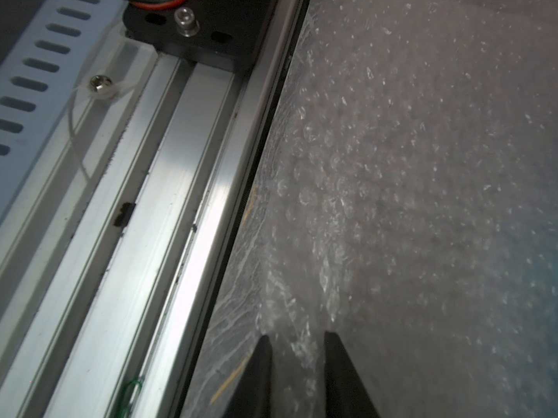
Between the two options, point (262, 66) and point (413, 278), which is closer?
point (413, 278)

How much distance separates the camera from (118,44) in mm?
140

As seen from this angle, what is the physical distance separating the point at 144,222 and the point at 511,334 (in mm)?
161

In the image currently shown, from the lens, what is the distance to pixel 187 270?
116 millimetres

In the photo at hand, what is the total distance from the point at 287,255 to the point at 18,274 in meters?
0.109

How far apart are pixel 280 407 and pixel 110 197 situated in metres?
0.108

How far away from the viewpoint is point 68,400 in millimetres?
105

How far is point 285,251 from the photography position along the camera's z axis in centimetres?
11.3

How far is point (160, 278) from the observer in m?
0.115

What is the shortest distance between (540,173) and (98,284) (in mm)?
205

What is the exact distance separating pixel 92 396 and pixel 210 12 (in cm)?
16.5

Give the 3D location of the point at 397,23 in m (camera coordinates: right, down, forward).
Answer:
(0.069, -0.100, 0.141)

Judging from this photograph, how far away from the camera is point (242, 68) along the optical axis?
0.134m

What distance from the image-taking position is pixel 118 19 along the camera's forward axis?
0.467ft

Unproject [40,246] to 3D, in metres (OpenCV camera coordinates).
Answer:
(-0.099, 0.015, 0.118)

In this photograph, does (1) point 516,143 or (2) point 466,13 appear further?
(2) point 466,13

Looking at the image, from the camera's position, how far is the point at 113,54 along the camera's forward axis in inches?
5.46

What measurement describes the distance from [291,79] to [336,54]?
0.028m

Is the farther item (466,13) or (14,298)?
(466,13)

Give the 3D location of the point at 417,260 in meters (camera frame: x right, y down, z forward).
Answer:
(0.060, 0.021, 0.109)

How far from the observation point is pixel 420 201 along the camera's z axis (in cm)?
11.5
